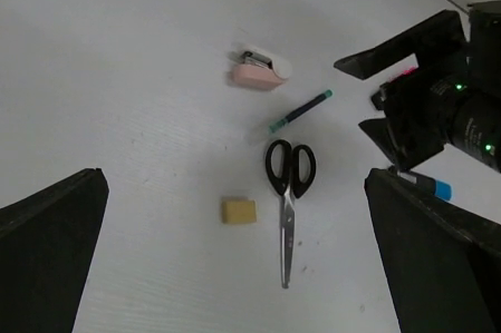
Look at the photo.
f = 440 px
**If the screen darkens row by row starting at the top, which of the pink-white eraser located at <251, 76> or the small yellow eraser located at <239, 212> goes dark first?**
The pink-white eraser

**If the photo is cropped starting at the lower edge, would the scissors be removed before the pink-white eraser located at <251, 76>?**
Yes

